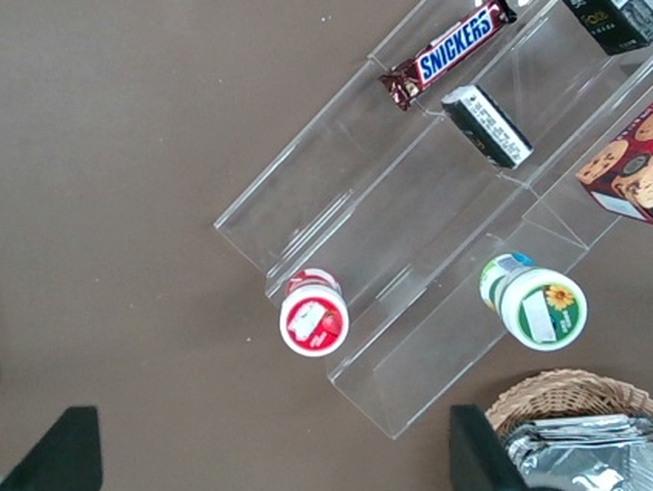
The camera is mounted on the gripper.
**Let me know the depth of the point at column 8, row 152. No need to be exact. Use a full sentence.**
The depth of the point at column 8, row 152 is 60 cm.

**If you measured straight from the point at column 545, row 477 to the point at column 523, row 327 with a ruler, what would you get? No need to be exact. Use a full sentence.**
A string stretched from the point at column 545, row 477 to the point at column 523, row 327 would measure 31 cm.

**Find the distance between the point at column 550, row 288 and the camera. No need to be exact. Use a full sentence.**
The picture puts the point at column 550, row 288 at a depth of 38 cm.

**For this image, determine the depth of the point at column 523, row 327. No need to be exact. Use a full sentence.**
Measured from the camera, the point at column 523, row 327 is 39 cm away.

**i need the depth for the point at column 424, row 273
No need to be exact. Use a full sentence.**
The picture puts the point at column 424, row 273 at a depth of 62 cm.

